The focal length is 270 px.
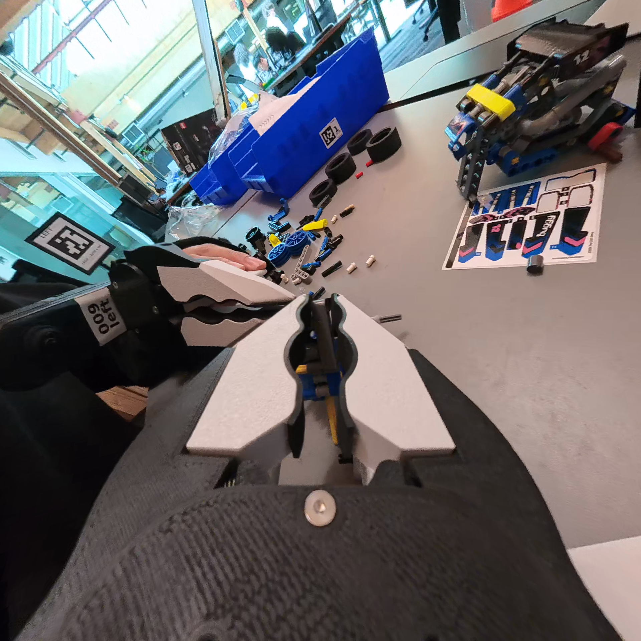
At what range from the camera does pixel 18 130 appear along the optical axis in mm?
4426

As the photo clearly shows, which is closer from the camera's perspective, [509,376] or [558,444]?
[558,444]

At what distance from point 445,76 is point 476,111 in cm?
33.5

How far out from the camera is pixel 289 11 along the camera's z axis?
3.880m

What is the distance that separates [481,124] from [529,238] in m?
0.083

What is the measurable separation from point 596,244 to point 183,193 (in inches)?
116.95

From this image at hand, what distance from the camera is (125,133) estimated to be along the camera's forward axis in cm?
485.2

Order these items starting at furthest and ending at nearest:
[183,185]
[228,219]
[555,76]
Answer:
[183,185] > [228,219] > [555,76]

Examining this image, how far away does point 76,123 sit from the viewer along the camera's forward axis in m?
4.457

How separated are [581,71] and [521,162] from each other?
0.049 meters

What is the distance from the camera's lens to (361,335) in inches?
3.95

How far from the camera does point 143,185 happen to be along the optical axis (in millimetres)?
3136

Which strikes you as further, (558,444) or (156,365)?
(156,365)

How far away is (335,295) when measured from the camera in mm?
129

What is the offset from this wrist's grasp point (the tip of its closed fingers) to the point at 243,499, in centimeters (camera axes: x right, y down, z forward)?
(-1.4, 4.8, -10.2)

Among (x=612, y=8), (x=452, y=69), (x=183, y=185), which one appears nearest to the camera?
(x=612, y=8)

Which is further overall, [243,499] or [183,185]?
[183,185]

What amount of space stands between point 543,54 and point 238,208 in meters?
0.648

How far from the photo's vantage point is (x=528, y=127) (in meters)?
0.175

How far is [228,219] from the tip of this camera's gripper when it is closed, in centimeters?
63.4

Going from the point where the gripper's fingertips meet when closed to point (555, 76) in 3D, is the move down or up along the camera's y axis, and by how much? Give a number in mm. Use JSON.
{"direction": "up", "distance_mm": 132}

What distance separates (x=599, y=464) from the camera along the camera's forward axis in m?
0.100

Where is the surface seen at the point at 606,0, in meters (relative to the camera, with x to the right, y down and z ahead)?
(0.286, -0.320, 0.269)

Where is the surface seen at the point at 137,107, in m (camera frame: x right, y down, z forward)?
(-3.233, -3.777, 4.757)

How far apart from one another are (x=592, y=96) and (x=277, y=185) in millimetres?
402

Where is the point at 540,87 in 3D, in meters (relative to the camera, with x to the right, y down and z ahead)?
(0.135, -0.144, 0.166)

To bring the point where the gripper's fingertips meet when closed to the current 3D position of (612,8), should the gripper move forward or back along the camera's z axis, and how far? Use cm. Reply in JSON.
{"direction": "forward", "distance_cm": 10.5}
